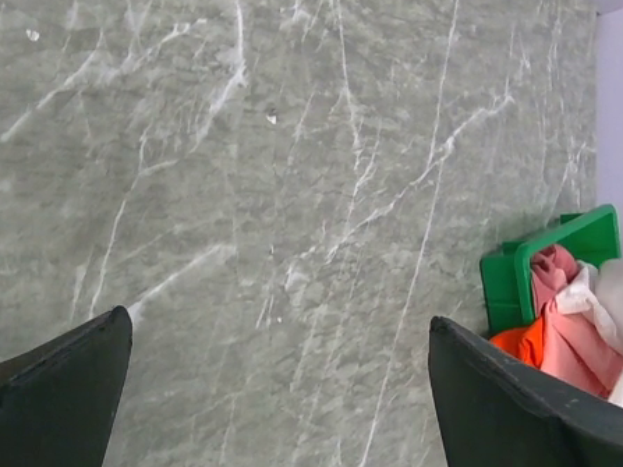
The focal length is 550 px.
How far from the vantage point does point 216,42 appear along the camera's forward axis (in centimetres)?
40.6

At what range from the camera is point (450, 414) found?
0.13 m

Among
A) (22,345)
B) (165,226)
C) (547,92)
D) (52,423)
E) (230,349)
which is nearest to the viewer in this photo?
(52,423)

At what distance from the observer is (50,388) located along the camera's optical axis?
10.0 cm

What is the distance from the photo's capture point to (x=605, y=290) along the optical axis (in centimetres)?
59.0

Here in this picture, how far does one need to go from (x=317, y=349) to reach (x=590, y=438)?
0.39 meters

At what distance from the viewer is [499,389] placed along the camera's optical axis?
96 millimetres

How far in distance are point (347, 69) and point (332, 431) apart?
0.32 meters

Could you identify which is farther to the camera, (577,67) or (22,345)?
(577,67)

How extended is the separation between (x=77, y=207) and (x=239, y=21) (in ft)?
0.62

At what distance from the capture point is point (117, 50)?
1.170 feet

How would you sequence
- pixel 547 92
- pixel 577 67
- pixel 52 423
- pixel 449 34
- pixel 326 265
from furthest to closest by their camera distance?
1. pixel 577 67
2. pixel 547 92
3. pixel 449 34
4. pixel 326 265
5. pixel 52 423

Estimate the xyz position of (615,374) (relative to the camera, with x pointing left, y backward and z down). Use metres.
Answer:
(-0.321, -0.572, 0.149)

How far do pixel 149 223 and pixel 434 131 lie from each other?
328 millimetres

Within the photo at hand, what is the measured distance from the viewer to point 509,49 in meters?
0.68

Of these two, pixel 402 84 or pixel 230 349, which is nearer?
pixel 230 349

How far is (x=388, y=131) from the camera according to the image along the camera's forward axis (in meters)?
0.53

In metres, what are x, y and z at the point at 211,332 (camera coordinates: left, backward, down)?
(0.073, -0.391, 0.072)

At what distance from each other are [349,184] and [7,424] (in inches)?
16.42

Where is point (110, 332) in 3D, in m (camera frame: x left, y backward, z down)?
(0.050, -0.132, 0.024)

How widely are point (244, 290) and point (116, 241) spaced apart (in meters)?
0.10

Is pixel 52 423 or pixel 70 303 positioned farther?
pixel 70 303

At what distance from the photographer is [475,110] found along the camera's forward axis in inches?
24.51
